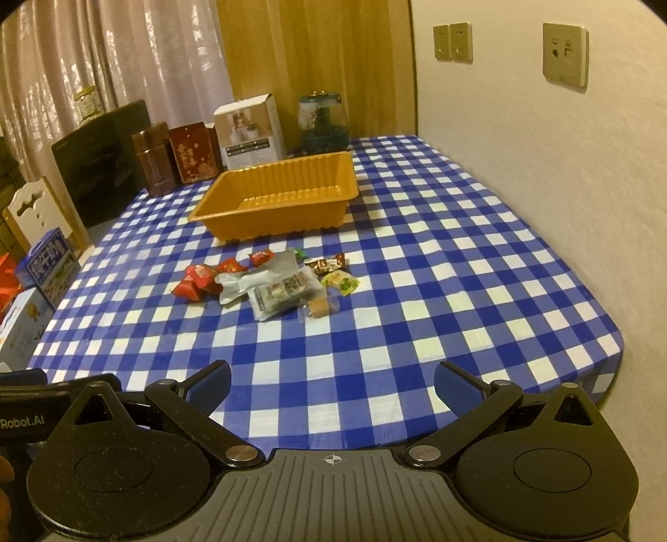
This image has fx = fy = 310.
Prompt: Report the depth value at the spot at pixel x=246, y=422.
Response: 263 mm

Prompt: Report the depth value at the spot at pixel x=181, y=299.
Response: 407 mm

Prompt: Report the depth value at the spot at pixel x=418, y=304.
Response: 347 mm

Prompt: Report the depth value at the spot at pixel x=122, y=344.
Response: 348 mm

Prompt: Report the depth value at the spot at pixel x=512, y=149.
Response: 421 mm

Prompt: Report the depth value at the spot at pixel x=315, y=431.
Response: 252 mm

